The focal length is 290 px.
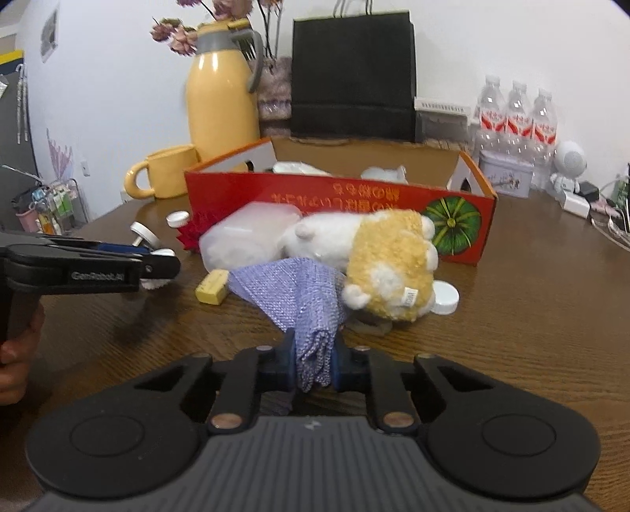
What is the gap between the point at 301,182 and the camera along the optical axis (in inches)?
10.40

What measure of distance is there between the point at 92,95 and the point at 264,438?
5.122 feet

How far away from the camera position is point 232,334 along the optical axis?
0.629 ft

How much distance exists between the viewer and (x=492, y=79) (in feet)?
1.39

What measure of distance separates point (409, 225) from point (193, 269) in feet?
0.64

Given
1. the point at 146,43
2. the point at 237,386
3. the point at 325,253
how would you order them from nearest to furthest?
the point at 237,386 → the point at 325,253 → the point at 146,43

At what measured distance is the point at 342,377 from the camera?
8.8cm

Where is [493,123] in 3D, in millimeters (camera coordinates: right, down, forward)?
(356, -279, 457)

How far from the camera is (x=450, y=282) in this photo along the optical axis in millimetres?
233

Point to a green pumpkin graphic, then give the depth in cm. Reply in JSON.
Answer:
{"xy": [453, 224], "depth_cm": 23.6}

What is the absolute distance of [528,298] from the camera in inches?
8.17

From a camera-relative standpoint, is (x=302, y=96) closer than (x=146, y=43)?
Yes

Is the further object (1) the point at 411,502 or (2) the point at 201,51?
(2) the point at 201,51

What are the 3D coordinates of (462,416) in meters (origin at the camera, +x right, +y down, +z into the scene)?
(0.033, 0.034, 0.053)

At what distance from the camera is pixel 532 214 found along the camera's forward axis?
0.37 meters

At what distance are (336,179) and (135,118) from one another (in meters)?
1.06

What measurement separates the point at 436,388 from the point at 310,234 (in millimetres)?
170

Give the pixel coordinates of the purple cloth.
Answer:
(293, 290)

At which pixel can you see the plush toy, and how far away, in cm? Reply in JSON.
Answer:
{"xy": [378, 260], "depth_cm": 16.4}

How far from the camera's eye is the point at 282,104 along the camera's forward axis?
564 millimetres
